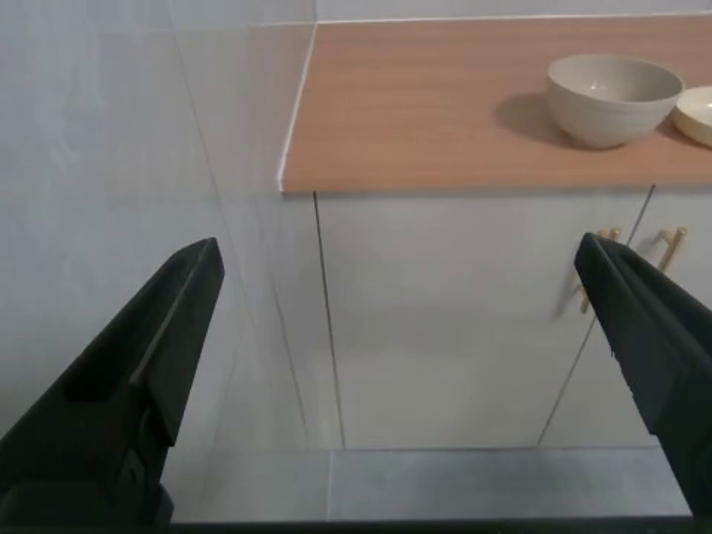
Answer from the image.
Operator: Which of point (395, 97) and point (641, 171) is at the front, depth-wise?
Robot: Pretty sure it's point (641, 171).
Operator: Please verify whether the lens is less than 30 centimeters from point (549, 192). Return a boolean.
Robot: False
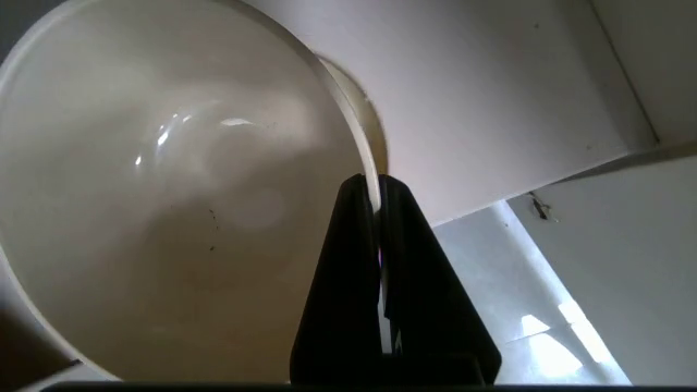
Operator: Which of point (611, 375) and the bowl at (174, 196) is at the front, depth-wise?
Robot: Pretty sure it's the bowl at (174, 196).
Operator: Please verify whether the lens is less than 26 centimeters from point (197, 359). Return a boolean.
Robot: True
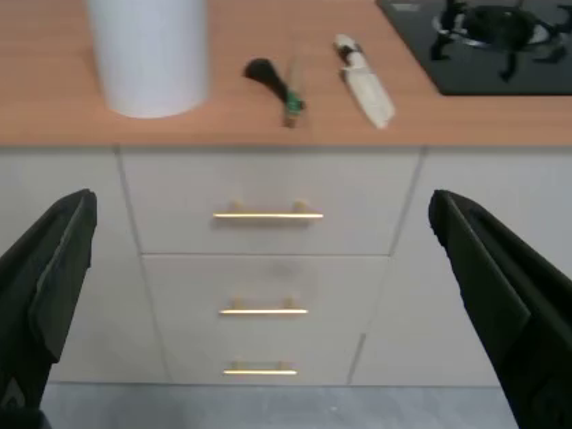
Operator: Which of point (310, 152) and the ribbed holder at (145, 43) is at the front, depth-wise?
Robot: Pretty sure it's the ribbed holder at (145, 43).
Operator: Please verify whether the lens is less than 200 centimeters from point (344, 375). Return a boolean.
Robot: True
